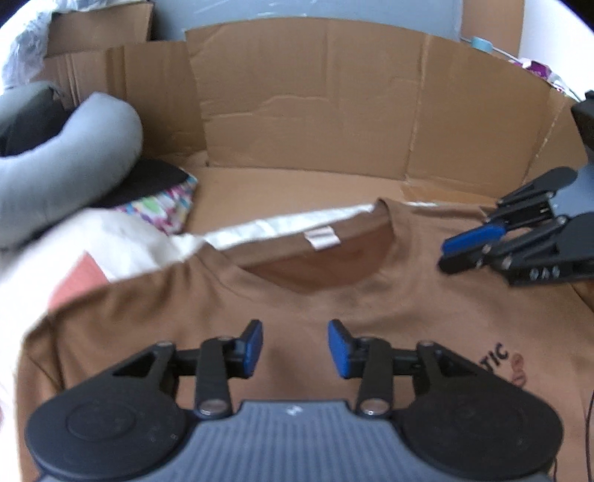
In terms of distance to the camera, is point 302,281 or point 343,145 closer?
point 302,281

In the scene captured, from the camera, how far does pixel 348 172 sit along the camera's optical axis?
1.209 ft

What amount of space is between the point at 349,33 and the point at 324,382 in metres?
0.346

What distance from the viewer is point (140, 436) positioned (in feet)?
0.141

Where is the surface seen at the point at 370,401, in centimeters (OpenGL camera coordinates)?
(1.9, -3.6, -6.0)

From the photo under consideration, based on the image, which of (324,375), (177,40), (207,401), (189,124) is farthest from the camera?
(189,124)

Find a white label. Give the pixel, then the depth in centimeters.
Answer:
(322,237), 24.5 centimeters

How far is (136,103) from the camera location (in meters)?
0.290

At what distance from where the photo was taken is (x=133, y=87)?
0.269 m

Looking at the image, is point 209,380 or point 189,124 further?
point 189,124

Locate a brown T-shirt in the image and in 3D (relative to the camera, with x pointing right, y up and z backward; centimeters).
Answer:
(297,304), at (0.2, -3.2, -20.1)

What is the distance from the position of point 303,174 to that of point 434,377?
1.127 feet

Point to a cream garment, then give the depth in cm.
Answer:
[122, 245], 19.8 cm

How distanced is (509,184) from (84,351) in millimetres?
531

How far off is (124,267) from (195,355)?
0.142 meters

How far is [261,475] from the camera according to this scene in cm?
3.9

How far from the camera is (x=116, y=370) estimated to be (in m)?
0.069

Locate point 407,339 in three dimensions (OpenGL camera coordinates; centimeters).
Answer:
(8.2, -5.7, -18.1)

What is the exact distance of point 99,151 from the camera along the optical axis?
7.96 inches

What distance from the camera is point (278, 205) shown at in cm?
32.5
